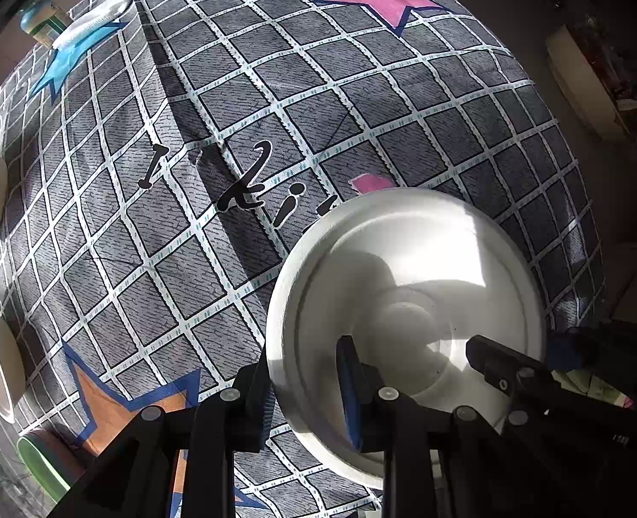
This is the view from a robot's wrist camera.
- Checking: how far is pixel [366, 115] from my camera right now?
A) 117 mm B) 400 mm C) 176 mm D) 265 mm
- C)
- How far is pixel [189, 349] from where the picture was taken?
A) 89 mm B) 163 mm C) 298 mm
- B)
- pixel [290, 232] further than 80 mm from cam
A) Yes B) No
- A)
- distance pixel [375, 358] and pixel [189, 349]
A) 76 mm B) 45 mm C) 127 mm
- C)
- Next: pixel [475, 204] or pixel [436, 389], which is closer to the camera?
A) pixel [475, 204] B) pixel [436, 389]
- B)
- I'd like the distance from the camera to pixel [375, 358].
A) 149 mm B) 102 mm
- A)
